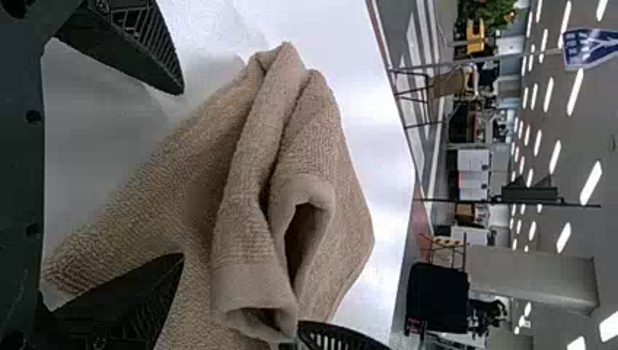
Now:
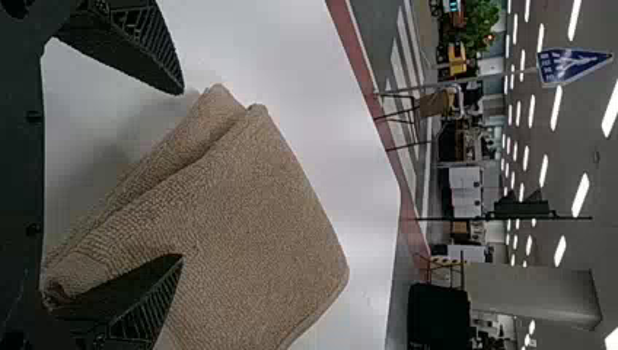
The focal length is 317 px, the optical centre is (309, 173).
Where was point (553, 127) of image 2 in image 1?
[569, 112]
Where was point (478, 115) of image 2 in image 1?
[492, 97]
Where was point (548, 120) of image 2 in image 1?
[565, 105]
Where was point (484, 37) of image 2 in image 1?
[506, 13]
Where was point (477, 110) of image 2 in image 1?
[491, 91]
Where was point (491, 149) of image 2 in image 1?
[503, 132]
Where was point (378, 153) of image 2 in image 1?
[396, 131]
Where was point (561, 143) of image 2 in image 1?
[577, 129]
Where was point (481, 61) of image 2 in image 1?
[500, 40]
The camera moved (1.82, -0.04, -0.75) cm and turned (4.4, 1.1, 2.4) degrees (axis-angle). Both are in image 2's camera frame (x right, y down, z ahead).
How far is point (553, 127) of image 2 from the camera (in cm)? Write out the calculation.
In image 1: (569, 112)
Lens distortion: small
With the camera's turn undone = (569, 112) rotated by (-4.4, -1.1, -2.4) degrees = (554, 127)
Disparity in x = 554 - 553 = 1 px, too small to triangulate
Depth ≈ 624.9 cm
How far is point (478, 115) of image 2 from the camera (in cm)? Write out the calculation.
In image 1: (492, 97)
Lens distortion: small
With the camera's turn undone = (492, 97) rotated by (-4.4, -1.1, -2.4) degrees = (478, 116)
Disparity in y = 116 - 115 = 1 px, too small to triangulate
Depth ≈ 811.6 cm
